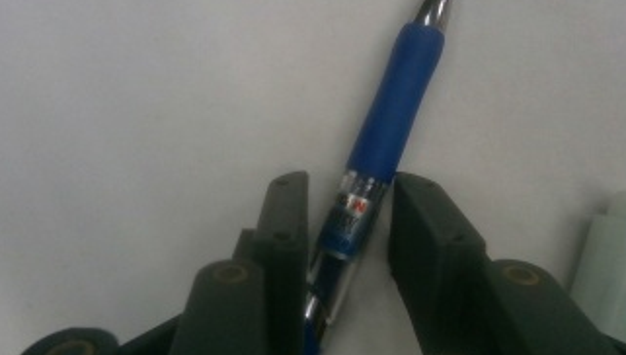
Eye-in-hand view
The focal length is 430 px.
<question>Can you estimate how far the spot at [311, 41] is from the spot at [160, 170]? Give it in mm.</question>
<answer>It comes to 53 millimeters.</answer>
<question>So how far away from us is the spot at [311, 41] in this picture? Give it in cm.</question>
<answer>It's roughly 11.2 centimeters from the lens.</answer>
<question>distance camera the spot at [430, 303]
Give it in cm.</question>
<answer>The spot at [430, 303] sits about 7.1 centimeters away.</answer>
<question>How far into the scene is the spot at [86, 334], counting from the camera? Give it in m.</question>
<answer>The spot at [86, 334] sits about 0.060 meters away.</answer>
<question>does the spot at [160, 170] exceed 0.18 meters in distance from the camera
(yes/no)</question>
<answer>No</answer>
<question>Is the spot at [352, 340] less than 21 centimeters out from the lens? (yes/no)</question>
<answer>Yes</answer>
